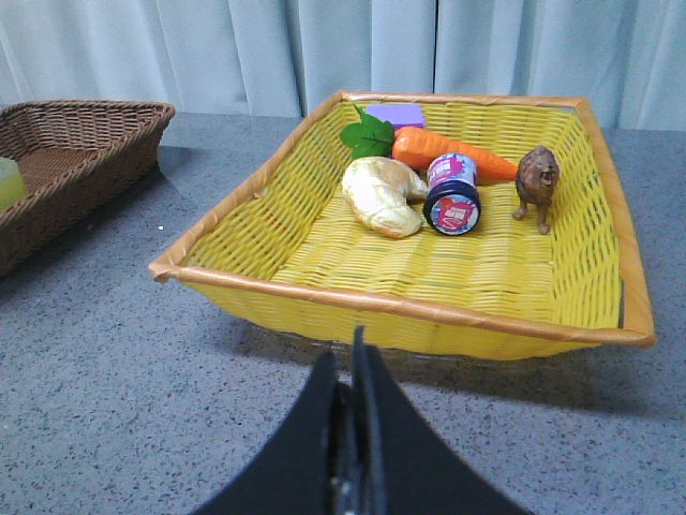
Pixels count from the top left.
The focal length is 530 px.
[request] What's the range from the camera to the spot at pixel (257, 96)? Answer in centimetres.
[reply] 78.8
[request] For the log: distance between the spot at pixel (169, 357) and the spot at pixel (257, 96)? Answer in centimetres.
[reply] 51.4
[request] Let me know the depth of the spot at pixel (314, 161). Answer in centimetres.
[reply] 54.4
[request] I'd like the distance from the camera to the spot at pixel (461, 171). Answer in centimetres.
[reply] 48.0
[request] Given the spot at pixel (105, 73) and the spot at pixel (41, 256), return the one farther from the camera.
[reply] spot at pixel (105, 73)
